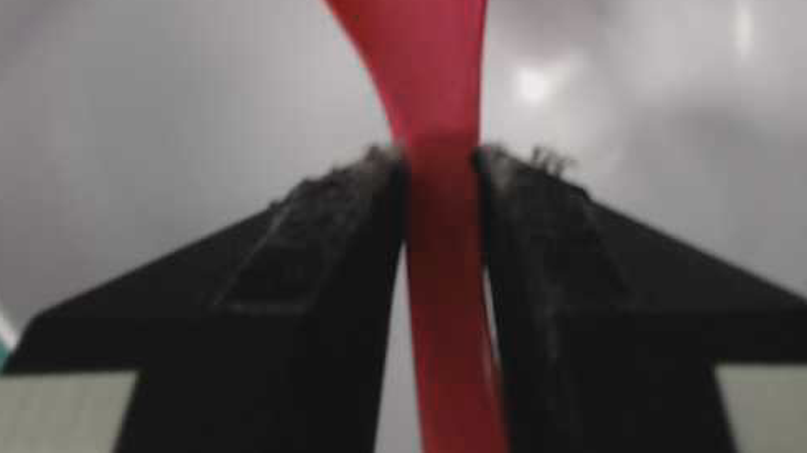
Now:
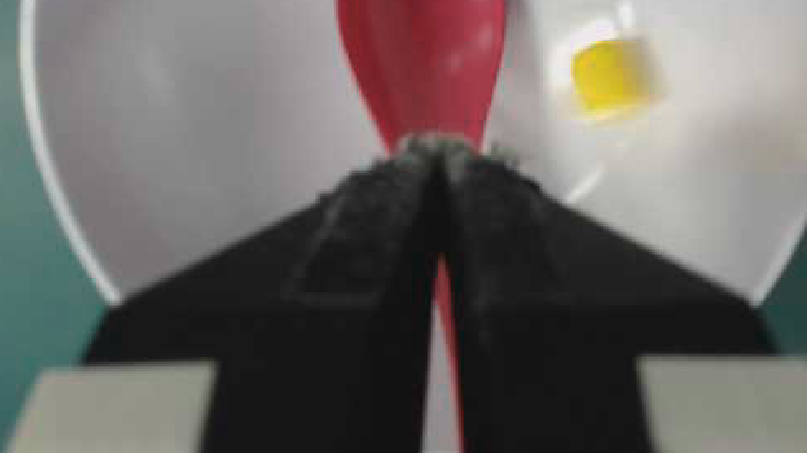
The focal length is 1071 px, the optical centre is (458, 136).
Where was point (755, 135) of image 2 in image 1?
[774, 152]
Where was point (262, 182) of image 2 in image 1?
[196, 187]
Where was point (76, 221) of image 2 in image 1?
out of view
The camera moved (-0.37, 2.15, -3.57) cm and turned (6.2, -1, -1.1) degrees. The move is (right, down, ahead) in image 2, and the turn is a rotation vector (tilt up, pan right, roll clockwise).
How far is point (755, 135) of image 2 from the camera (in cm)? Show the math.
Same point in image 1: (774, 152)
Lens distortion: small
Corrected for the turn = (774, 152) rotated by (-6.2, 1, 1.1) degrees = (796, 275)
Shift in y = 275 - 135 = 140 px
Pixels from centre = 275 - 136 = 139 px
Depth = (focal length * move down - pixels from centre * move ahead) / shift = (1071 * 2.15 - 139 * (-3.57)) / 140 = (2302.65 - (-496.23)) / 140 = 2798.88 / 140 = 20.0 cm
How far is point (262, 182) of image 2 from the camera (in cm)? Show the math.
Same point in image 1: (196, 187)
Lens distortion: small
Corrected for the turn = (196, 187) rotated by (-6.2, 1, 1.1) degrees = (211, 299)
Shift in y = 299 - 182 = 117 px
Pixels from centre = 299 - 136 = 163 px
Depth = (focal length * move down - pixels from centre * move ahead) / shift = (1071 * 2.15 - 163 * (-3.57)) / 117 = (2302.65 - (-581.91)) / 117 = 2884.56 / 117 = 24.7 cm
